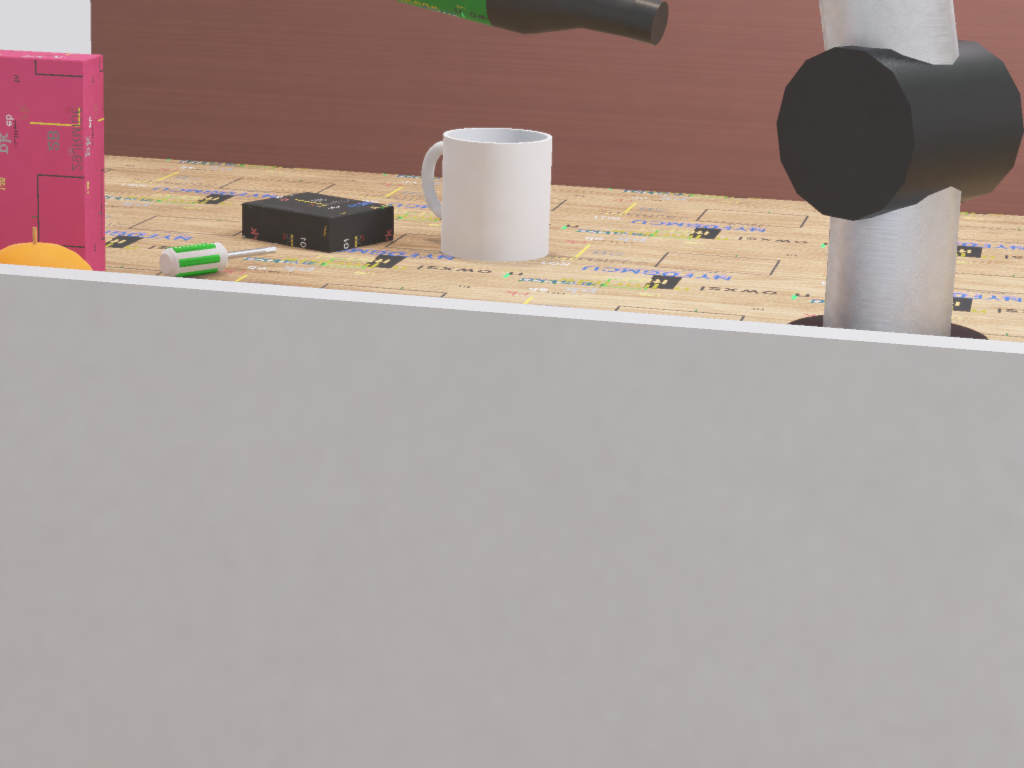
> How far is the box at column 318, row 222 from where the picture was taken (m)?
1.82 m
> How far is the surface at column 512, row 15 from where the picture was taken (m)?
1.61 m
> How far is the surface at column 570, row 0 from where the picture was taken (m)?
1.60 m
